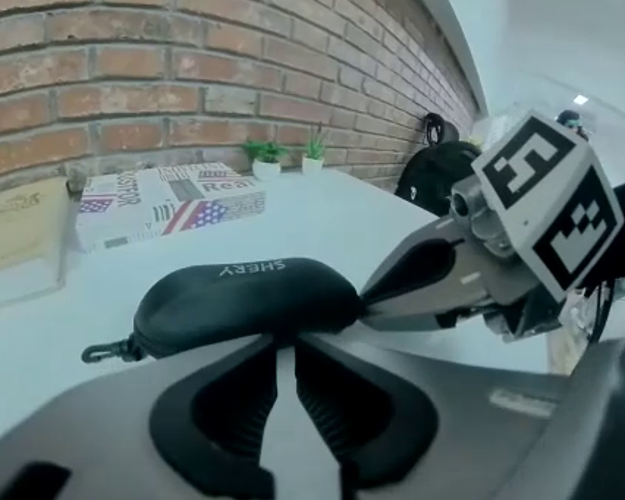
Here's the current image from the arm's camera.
Using depth, how far is the case at (242, 298) from the spot at pixel (212, 184)?
Answer: The direct distance between the case at (242, 298) and the spot at pixel (212, 184) works out to 24.8 cm.
Camera-to-spot at pixel (151, 131) range?
Answer: The z-distance from the camera to the spot at pixel (151, 131) is 27.7 cm.
What's the depth of the spot at pixel (235, 327) in this frame?
Answer: The distance from the camera to the spot at pixel (235, 327) is 12.3 cm.
Would you say the case at (242, 298) sits under 20 cm away from the camera? Yes or no?
Answer: Yes
